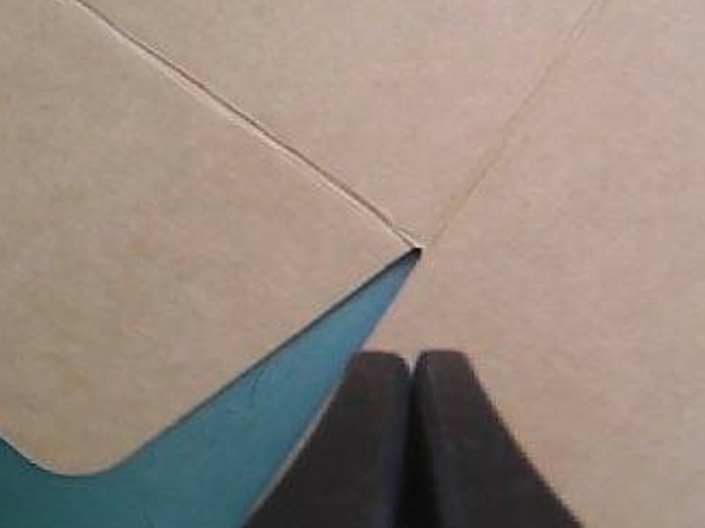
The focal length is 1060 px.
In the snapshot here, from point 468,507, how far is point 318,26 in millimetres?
204

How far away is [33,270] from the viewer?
277 mm

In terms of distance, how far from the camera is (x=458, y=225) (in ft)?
0.892

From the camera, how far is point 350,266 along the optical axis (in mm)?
275

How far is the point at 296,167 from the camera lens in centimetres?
27.6

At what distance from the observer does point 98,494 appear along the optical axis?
10.68 inches

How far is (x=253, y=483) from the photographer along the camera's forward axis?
0.889 feet

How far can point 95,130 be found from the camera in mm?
279

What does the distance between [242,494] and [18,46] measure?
0.130 m

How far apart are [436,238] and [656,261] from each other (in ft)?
0.183

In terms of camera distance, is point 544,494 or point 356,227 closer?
point 544,494

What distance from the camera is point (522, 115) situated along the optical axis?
0.271 metres

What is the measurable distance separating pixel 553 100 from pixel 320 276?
0.247ft

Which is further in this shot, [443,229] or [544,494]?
[443,229]

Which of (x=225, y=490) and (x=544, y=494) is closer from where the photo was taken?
(x=544, y=494)

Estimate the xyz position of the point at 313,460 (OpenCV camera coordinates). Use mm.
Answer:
(-3, 17, 95)

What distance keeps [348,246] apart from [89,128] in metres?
0.075

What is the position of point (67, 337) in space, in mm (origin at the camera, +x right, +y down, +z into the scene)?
(-71, 18, 275)

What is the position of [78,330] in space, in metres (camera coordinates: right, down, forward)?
(-0.069, 0.016, 0.275)

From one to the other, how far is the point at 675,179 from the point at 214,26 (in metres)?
0.126

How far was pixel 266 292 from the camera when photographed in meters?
0.275
